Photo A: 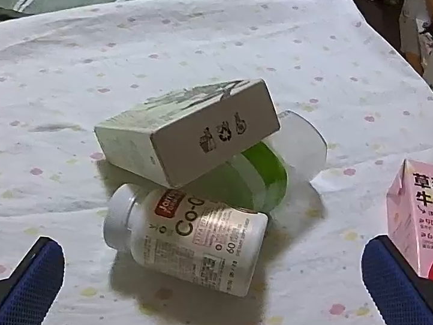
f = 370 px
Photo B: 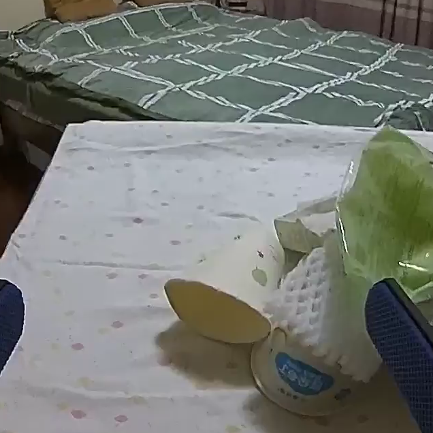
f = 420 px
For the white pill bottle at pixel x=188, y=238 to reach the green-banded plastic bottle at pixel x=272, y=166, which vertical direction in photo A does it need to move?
up
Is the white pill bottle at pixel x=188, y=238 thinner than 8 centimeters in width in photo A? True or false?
true
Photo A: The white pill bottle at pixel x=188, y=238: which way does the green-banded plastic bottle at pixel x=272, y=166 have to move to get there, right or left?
left
